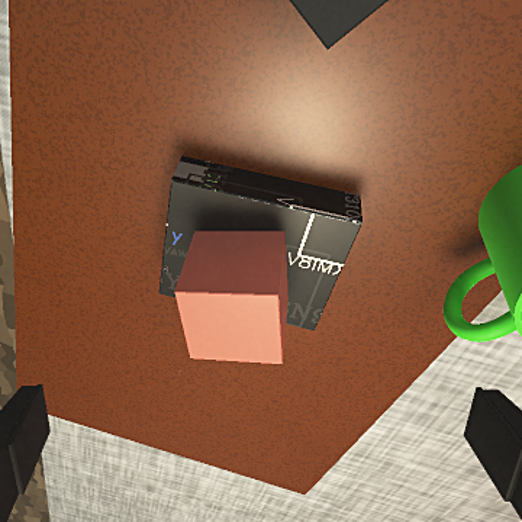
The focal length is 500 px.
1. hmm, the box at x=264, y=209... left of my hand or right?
Right.
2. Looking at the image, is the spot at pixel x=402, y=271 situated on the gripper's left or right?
Right.
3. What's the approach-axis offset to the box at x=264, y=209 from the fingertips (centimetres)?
~18.4 centimeters.
